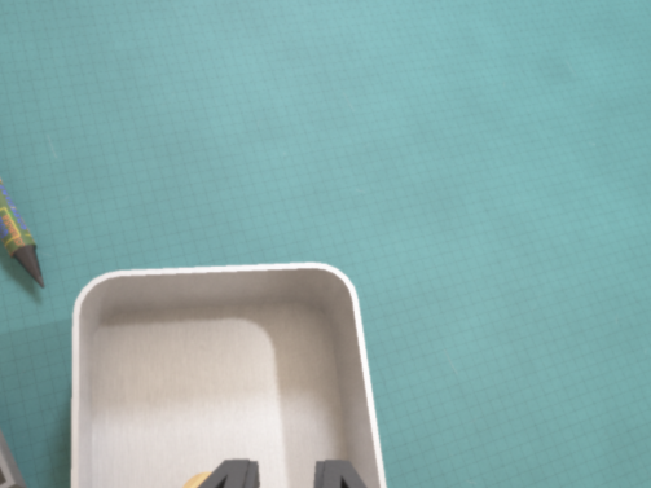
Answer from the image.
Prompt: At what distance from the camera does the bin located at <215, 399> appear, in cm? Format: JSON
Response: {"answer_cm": 46.8}

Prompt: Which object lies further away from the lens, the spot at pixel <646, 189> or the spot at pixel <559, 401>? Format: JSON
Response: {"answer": "spot at pixel <646, 189>"}

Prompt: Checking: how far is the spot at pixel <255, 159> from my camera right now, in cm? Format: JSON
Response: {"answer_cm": 55.7}

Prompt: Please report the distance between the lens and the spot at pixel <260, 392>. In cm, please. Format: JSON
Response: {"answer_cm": 47.6}

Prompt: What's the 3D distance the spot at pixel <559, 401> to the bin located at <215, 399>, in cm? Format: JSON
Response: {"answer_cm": 26.8}

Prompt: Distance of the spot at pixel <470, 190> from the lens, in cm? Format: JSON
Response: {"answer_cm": 58.8}

